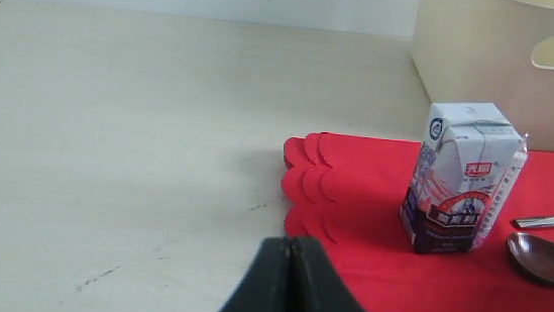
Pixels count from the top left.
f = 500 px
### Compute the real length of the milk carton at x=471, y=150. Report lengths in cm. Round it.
about 11 centimetres

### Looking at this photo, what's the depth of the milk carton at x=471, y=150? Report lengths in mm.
about 293 millimetres

